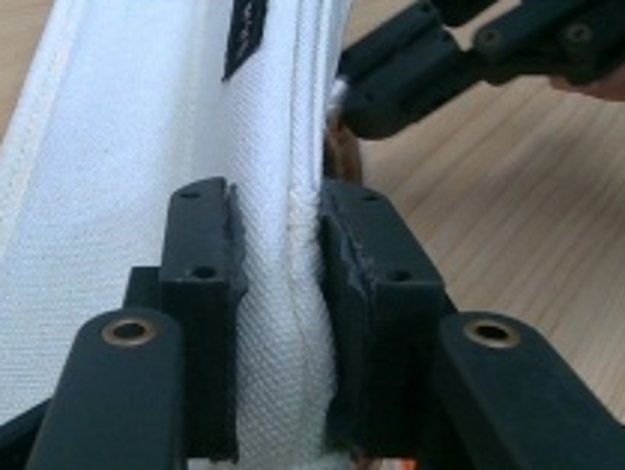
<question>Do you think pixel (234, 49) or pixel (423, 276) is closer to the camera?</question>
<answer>Pixel (423, 276).</answer>
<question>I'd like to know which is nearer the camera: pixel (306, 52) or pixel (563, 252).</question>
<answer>Pixel (306, 52).</answer>
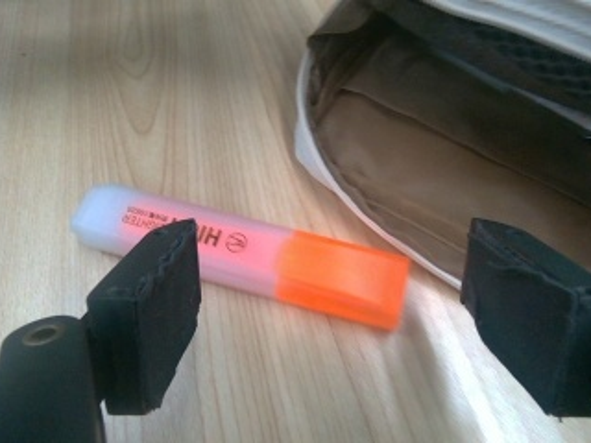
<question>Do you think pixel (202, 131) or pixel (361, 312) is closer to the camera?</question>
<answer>Pixel (361, 312).</answer>
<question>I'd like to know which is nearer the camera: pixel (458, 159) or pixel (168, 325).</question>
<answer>Pixel (168, 325).</answer>
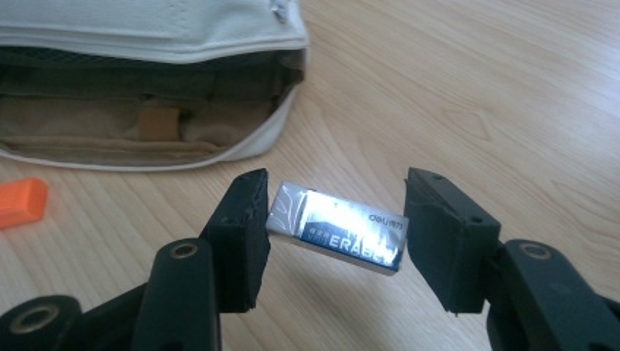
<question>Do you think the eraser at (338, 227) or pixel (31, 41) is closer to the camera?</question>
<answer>The eraser at (338, 227).</answer>
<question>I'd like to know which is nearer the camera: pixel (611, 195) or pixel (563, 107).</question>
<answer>Pixel (611, 195).</answer>
